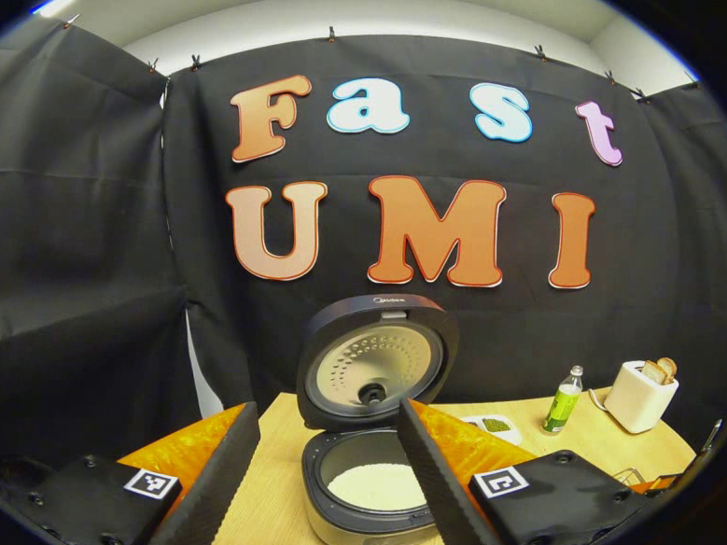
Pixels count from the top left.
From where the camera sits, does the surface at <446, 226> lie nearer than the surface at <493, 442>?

no

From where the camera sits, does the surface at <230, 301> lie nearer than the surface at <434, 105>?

no

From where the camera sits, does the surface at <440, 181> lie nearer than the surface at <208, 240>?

yes

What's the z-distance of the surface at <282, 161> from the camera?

approximately 810 mm

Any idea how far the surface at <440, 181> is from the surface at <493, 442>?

approximately 770 mm

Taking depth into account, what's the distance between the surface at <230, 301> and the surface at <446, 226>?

approximately 755 mm

